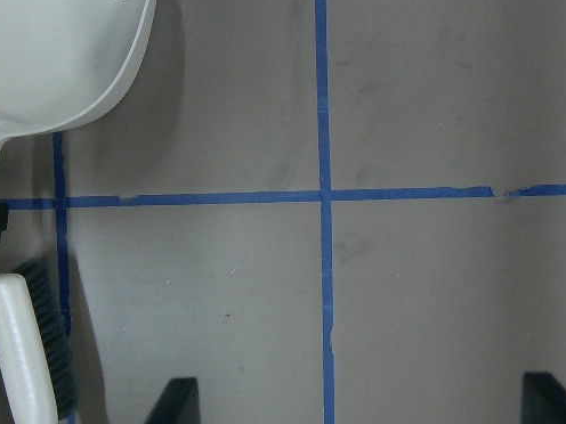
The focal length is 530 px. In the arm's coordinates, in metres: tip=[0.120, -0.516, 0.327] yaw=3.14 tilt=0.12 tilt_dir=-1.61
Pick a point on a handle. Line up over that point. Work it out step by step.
Handle: pixel (9, 307)
Where the gripper would land: (334, 266)
Error right in the image ~ -0.268 m
Error up in the image ~ -0.020 m
Image right, in the arm's axes = (cos(yaw), sin(yaw)) = (cos(3.14), sin(3.14)) = (-1.000, 0.002)
Image up, in the arm's axes = (-sin(yaw), cos(yaw)) = (-0.002, -1.000)
Move = error right * image right + error up * image up = -0.268 * (-1.000, 0.002) + (-0.020) * (-0.002, -1.000) = (0.268, 0.019) m
Target = tip + move = (0.120, -0.516) + (0.268, 0.019) = (0.388, -0.497) m
Length of the move = sqrt(0.268**2 + 0.019**2) = 0.269 m
Lined up before the move (within 0.02 m)? 0.269 >= 0.02, so no
